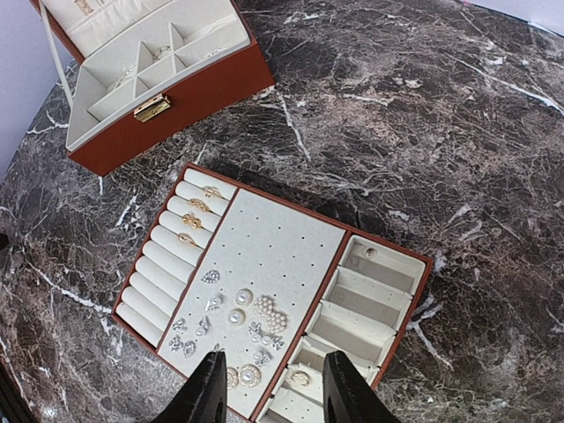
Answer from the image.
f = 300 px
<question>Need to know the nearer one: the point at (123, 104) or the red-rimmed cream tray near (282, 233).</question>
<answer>the red-rimmed cream tray near (282, 233)</answer>
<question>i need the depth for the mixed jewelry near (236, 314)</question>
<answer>approximately 7.8 inches</answer>
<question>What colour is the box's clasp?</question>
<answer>The clasp is gold.</answer>
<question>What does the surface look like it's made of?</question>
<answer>Marble</answer>
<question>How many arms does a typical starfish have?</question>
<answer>Five arms</answer>
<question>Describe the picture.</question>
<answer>A gripper reaches over a compartmented tray holding rings, earrings and other jewelry, with an open brown box beside it on a dark veined surface.</answer>
